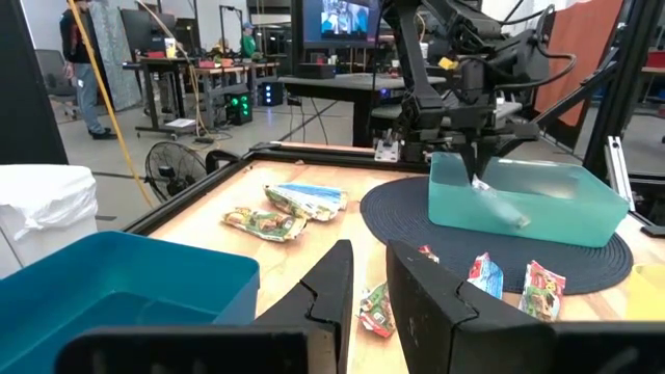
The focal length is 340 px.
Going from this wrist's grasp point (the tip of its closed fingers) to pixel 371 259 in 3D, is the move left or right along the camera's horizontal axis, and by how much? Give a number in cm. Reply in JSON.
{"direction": "right", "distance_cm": 3.4}

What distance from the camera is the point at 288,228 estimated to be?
0.468 m

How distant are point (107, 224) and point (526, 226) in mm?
2188

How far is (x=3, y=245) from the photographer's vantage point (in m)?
1.132

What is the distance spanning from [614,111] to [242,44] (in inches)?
160.24

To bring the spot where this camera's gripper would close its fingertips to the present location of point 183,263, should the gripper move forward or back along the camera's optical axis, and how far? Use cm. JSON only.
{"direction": "forward", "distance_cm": 20.2}

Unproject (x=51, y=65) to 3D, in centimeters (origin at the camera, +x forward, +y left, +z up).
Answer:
(356.0, 303.7, 133.4)

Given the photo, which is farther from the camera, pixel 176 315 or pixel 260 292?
pixel 260 292

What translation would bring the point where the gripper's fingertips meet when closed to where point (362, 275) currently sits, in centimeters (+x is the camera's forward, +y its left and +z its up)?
(27.2, -2.0, -7.8)

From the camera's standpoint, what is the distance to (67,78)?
3.621 meters

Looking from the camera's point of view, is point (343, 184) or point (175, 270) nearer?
point (175, 270)

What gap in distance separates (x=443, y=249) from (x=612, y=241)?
9.78 inches

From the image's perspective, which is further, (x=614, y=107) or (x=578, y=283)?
(x=614, y=107)

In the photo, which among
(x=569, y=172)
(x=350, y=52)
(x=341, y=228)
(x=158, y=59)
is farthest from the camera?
(x=158, y=59)

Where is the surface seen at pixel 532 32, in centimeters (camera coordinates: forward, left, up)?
(46.4, -27.5, 22.0)

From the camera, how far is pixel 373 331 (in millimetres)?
304

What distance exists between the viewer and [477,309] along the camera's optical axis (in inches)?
2.46

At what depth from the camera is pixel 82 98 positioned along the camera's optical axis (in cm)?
338.8

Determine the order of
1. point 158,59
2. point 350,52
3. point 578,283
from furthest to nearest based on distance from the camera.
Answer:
point 158,59 → point 350,52 → point 578,283

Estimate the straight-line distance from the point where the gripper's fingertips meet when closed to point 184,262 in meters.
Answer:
0.255

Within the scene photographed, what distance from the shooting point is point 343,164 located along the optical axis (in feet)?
2.412

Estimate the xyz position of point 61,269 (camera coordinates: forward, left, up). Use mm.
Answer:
(297, 244, -71)

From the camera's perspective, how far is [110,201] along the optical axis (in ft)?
7.422

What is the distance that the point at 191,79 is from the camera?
11.276 ft

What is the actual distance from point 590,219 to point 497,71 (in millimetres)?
244

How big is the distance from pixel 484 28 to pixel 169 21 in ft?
13.093

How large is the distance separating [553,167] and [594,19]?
2820mm
